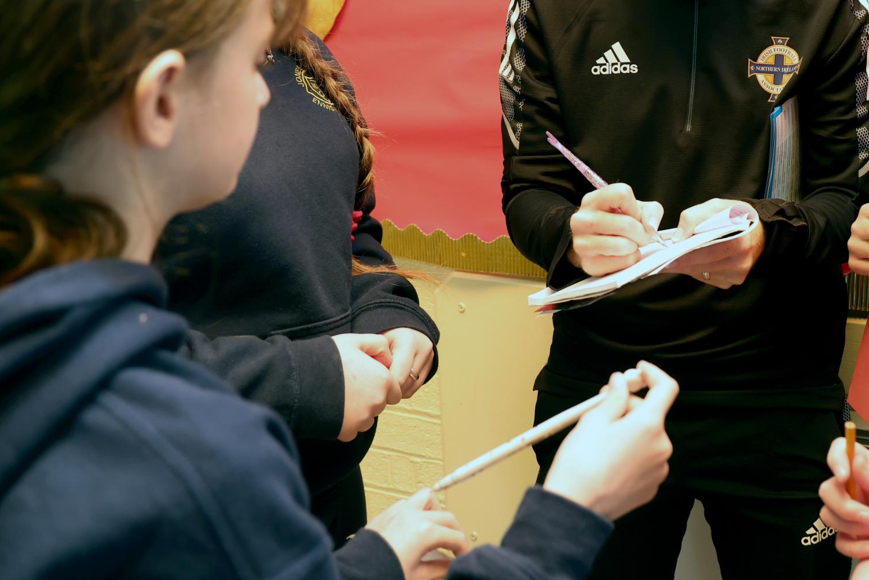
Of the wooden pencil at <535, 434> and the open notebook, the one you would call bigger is the open notebook.
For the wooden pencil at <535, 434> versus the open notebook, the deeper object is the open notebook.
